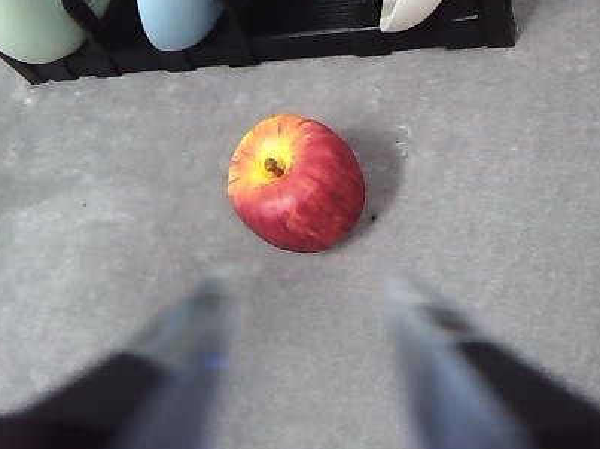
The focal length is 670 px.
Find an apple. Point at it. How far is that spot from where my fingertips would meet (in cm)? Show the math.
Where the fingertips would meet: pixel (312, 289), depth ≈ 13.4 cm
Apple: pixel (295, 177), depth ≈ 33.5 cm
Ahead = object depth - fingertip depth = 33.5 - 13.4 = 20.1 cm
Right of the fingertips ≈ -0.8 cm
Down from the fingertips ≈ -1.7 cm
Total distance = sqrt(ahead^2 + right^2 + down^2) = sqrt(20.1^2 + (-0.8)^2 + (-1.7)^2) = 20.2 cm
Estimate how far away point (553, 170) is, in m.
0.355
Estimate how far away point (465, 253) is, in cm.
35.0
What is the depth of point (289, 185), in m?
0.335
